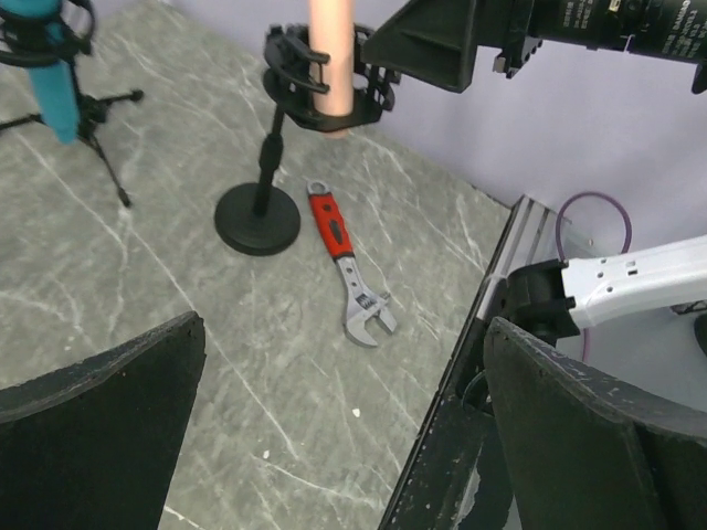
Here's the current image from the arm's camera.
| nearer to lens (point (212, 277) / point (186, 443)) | point (186, 443) |
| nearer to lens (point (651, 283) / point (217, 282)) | point (651, 283) |
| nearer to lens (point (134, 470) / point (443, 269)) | point (134, 470) |
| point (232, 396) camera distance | 50.1 centimeters |
